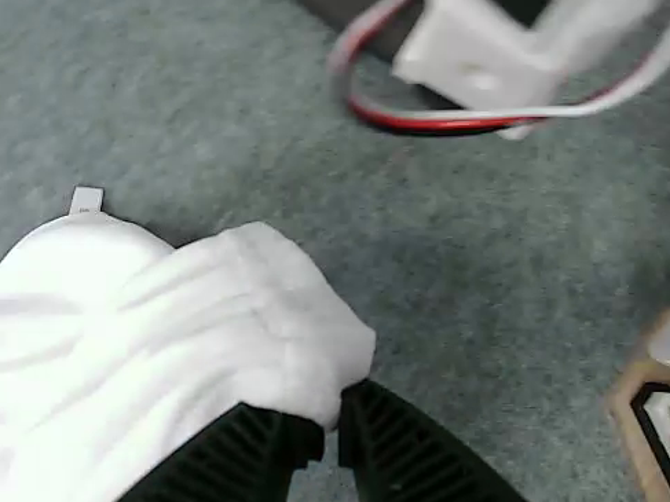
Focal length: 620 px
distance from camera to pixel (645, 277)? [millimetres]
305

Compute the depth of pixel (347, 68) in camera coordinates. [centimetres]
34.6

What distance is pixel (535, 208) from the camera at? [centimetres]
31.9

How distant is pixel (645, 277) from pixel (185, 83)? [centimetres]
26.6

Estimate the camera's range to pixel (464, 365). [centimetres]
31.0

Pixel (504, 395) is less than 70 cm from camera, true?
Yes

